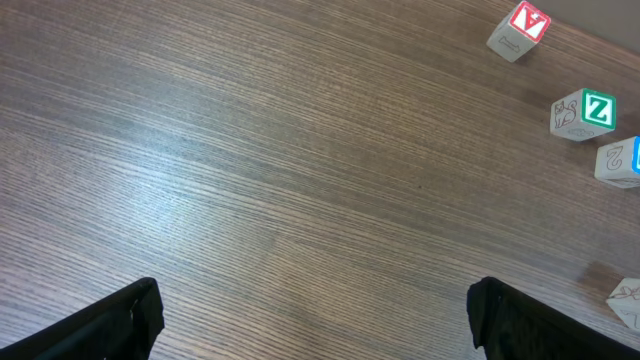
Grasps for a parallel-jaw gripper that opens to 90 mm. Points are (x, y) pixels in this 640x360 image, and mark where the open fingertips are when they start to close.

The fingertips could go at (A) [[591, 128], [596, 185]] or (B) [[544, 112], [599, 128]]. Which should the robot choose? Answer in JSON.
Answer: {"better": "B", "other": "finger_hits_object"}

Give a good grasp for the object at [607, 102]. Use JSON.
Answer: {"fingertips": [[550, 85], [590, 158]]}

